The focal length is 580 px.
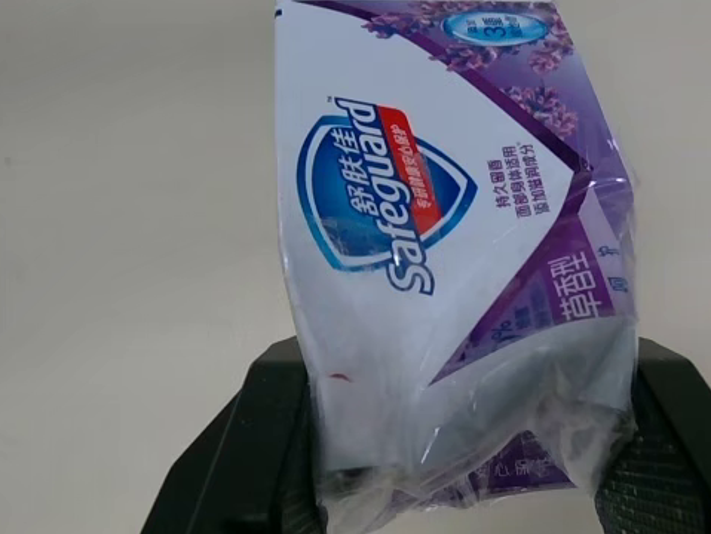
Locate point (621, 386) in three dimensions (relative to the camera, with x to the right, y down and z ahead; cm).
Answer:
(3.4, 1.5, 7.1)

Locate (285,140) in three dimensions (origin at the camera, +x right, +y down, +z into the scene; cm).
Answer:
(-1.0, -1.9, 8.9)

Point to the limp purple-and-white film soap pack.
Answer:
(434, 227)

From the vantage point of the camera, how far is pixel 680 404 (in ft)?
0.22

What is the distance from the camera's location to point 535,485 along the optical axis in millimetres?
80

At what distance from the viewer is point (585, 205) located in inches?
3.15

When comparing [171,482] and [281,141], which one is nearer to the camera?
[171,482]

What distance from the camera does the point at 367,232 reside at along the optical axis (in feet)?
0.26

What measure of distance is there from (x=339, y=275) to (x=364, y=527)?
0.04 m

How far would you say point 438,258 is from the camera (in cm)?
7.7

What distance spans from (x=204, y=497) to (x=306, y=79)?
6.7 cm

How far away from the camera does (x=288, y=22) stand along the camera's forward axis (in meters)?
0.11

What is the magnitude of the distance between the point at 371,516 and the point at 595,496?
0.03 metres

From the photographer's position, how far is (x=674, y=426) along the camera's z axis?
0.06m

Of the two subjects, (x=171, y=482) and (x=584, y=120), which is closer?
(x=171, y=482)

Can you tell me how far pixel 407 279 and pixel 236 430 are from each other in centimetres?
2.8

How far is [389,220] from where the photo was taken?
0.08 metres
